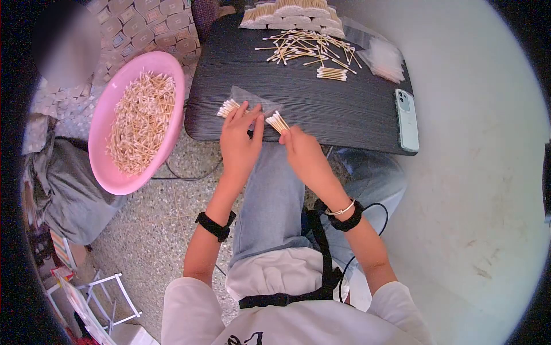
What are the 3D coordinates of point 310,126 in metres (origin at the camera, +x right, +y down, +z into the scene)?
(0.043, -0.109, 0.331)

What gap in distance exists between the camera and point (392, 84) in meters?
0.352

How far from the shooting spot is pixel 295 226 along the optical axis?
0.421 metres

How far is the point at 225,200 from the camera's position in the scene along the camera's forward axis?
0.930 ft

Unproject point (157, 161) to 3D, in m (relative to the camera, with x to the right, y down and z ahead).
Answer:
(-0.249, -0.040, 0.264)

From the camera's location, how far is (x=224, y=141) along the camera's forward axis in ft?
0.900

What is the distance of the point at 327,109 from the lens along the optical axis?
33.7 centimetres

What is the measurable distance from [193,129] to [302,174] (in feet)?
0.791

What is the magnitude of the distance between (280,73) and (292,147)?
181 millimetres

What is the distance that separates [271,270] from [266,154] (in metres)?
0.254

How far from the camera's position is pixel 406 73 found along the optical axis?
0.356m

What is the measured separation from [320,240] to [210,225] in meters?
0.293

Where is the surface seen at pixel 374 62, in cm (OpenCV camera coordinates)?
(22.5, -31.6, 34.1)

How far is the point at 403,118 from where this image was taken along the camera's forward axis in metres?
0.357

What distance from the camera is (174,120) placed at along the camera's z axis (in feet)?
0.871

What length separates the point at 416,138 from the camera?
1.204 ft

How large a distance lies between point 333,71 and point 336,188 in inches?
10.77

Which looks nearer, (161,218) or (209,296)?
(209,296)

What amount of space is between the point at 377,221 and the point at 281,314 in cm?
36.4
